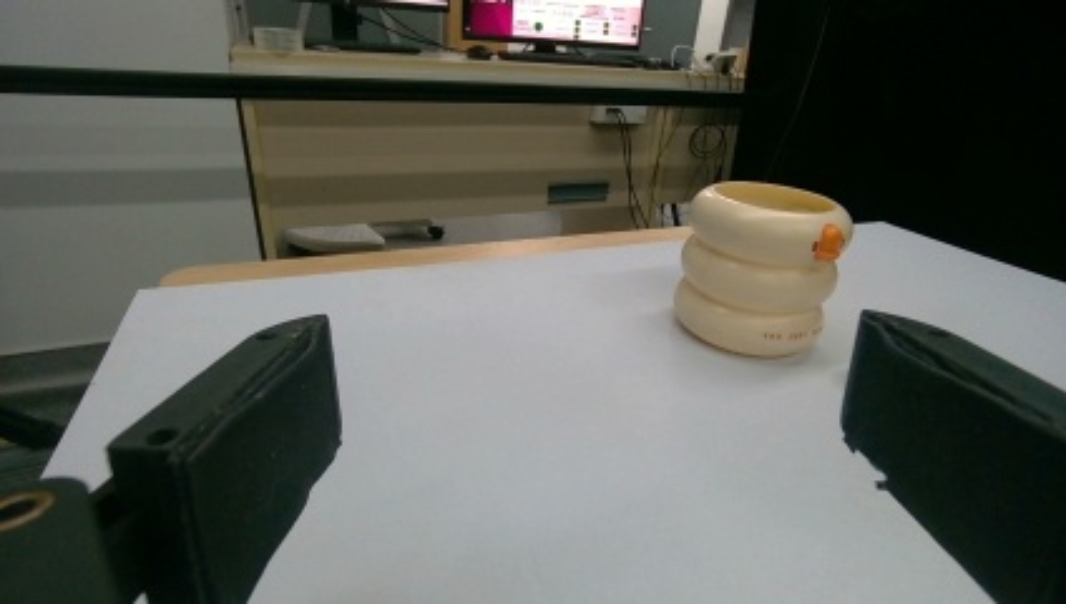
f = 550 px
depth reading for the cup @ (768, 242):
33 cm.
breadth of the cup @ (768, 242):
10 cm.
